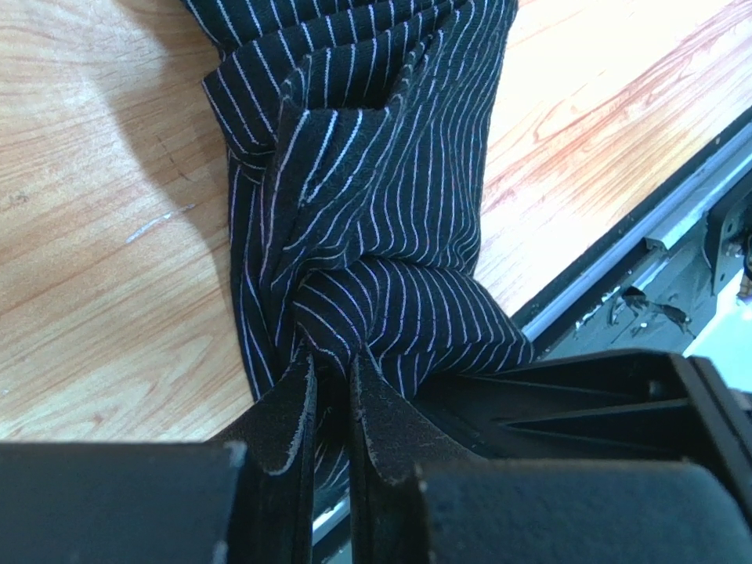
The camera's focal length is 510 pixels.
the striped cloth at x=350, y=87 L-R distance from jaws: 0.3 cm right
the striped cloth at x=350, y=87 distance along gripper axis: 3.5 cm
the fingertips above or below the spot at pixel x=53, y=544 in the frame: above
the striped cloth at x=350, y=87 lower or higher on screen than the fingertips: higher
